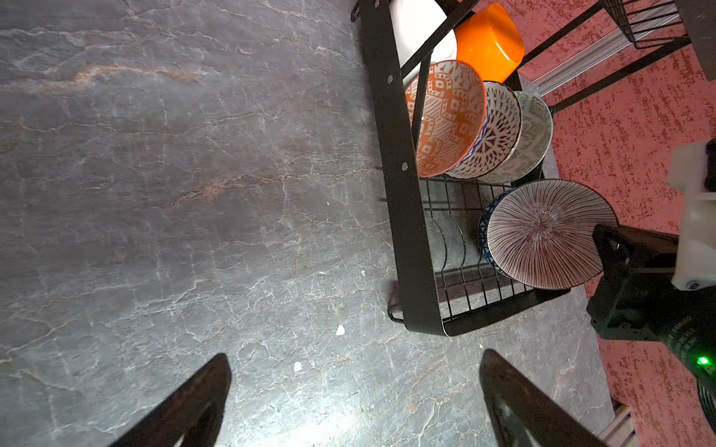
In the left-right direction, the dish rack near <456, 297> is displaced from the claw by 14 cm right.
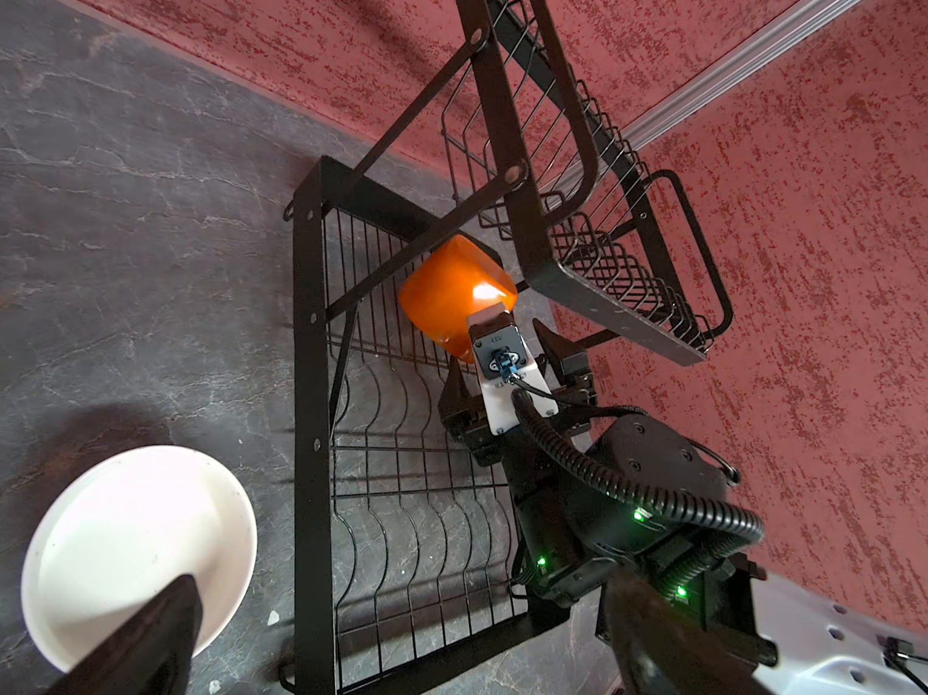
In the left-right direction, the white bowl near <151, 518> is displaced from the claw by 16 cm left.
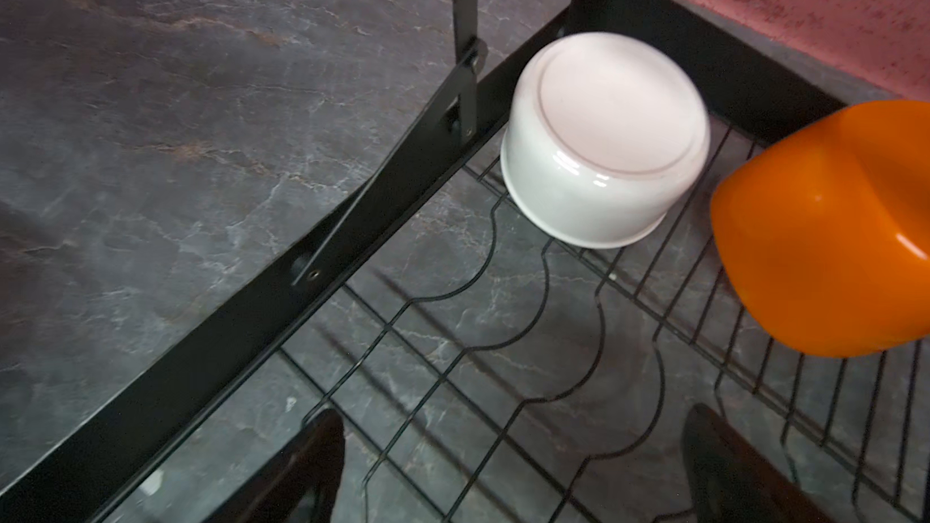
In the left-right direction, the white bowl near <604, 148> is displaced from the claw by 5 cm right.
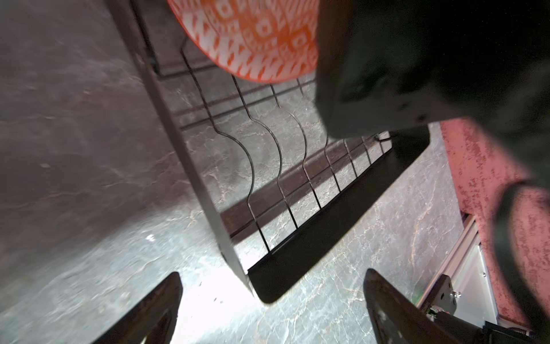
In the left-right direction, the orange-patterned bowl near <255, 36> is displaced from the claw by 1 cm left.
